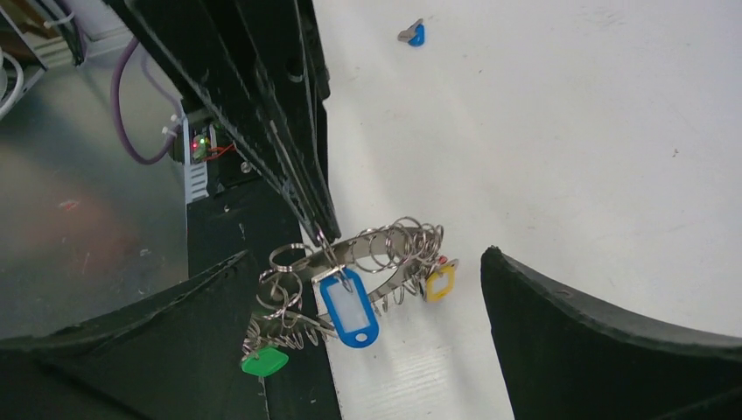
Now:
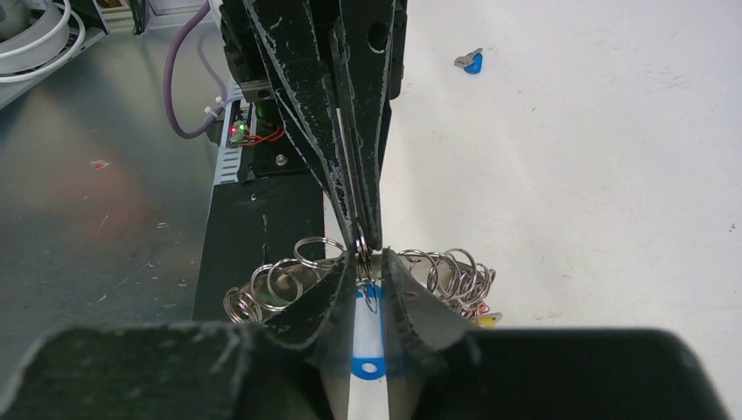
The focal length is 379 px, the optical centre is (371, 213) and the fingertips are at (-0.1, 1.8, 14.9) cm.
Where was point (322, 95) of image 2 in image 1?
[259, 126]
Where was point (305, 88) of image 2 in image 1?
[244, 123]
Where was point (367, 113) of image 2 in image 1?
[301, 131]
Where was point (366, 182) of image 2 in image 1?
[314, 187]
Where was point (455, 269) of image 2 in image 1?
[406, 234]
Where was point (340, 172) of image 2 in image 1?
[291, 184]
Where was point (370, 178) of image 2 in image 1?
[317, 183]
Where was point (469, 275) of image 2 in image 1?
[420, 235]
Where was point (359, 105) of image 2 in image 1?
[292, 126]
